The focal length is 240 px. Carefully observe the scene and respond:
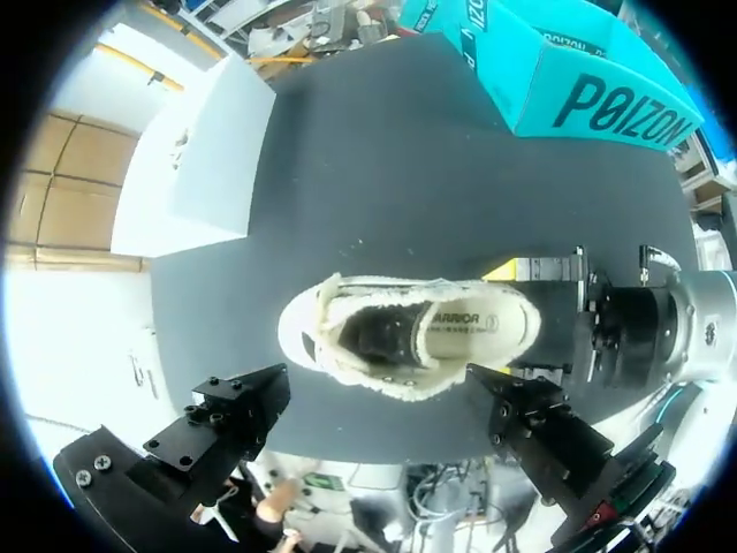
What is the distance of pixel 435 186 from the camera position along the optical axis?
9.97 inches

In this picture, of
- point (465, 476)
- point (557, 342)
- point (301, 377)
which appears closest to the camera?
point (557, 342)

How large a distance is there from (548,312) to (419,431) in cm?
20.0

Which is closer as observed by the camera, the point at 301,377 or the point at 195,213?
the point at 195,213

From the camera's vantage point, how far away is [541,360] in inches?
8.46

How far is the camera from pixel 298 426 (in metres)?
0.291

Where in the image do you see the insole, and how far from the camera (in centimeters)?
(461,322), 21.8 centimeters

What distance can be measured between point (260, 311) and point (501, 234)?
12.46 inches

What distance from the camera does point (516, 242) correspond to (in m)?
0.228

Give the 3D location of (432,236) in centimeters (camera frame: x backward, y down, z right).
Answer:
(-25.3, -5.1, 6.1)

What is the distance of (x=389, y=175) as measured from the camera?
0.267m

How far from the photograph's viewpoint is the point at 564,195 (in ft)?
0.691

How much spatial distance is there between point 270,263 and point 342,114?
0.237 m

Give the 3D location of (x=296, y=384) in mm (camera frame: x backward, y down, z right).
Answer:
(-291, 132, -105)

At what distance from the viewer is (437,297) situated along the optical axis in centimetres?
16.3

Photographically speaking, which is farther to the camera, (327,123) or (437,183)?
(327,123)

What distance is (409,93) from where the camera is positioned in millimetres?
263

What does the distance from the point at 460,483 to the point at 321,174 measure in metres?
1.096
